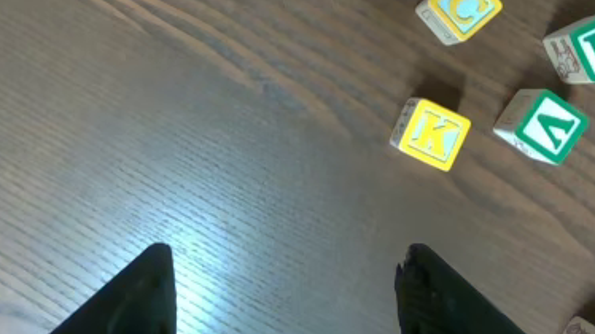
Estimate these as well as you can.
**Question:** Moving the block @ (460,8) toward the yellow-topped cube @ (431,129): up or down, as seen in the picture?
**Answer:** Down

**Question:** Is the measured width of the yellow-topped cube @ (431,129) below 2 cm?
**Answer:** No

